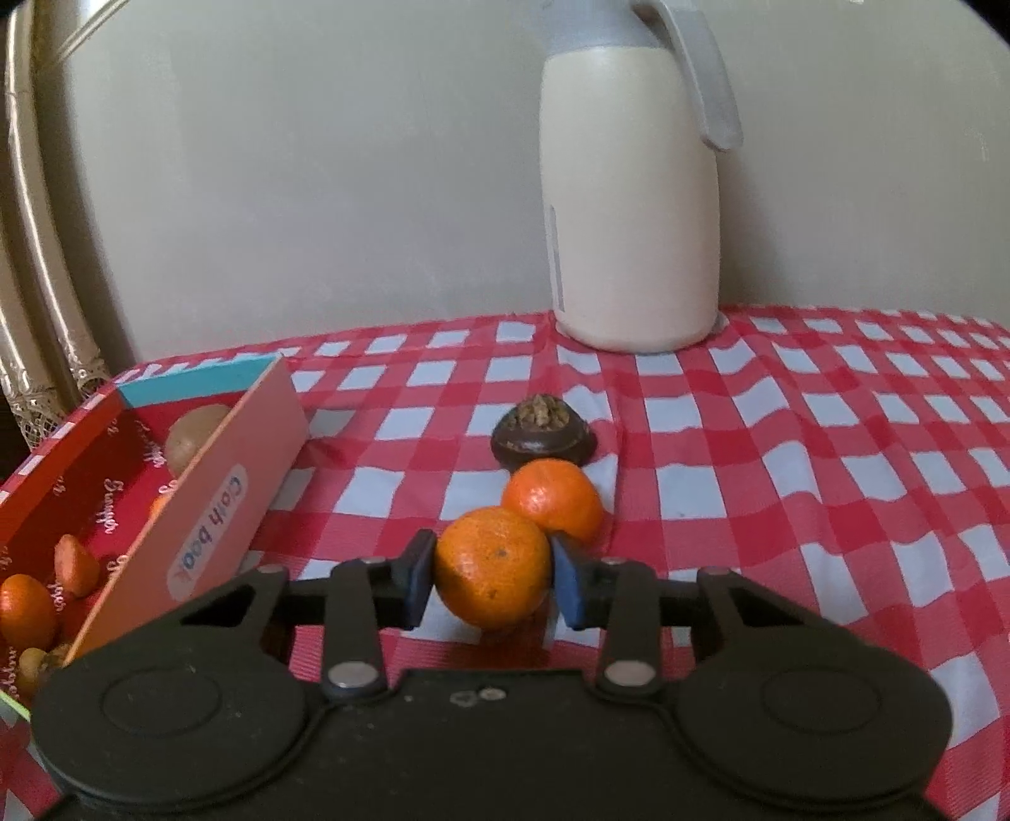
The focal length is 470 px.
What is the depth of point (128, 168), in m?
0.383
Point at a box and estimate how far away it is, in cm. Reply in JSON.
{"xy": [93, 480], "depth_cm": 23.3}
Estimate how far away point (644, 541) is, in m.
0.176
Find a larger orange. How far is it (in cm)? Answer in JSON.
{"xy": [492, 557], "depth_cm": 11.9}
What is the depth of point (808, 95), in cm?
26.2
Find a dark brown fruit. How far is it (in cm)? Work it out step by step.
Pixel: (541, 425)
Endpoints: (492, 435), (589, 427)
Size in pixels = sqrt((589 - 492)**2 + (435 - 427)**2) = 97 px
True size ~ 4.5 cm
Distance = focal length * true size / size in pixels = 470 * 4.5 / 97 = 21.8 cm
